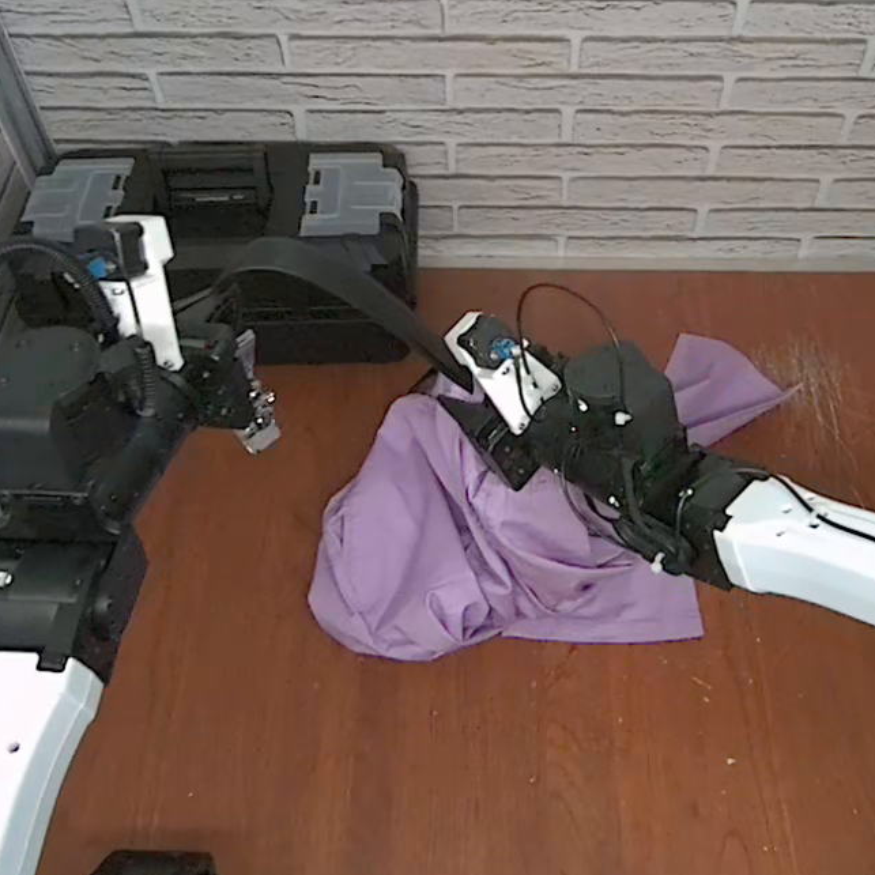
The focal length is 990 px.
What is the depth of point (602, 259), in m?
1.266
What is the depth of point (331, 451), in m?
1.059
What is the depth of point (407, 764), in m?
0.859
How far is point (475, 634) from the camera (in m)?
0.884
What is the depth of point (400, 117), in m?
1.115
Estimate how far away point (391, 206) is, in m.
1.047
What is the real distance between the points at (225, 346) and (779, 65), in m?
0.729
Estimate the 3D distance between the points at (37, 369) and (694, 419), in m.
0.718
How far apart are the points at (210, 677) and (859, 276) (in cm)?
87.8
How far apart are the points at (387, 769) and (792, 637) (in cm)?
39.2
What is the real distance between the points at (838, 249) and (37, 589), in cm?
104.9
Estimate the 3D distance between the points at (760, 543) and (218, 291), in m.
0.389
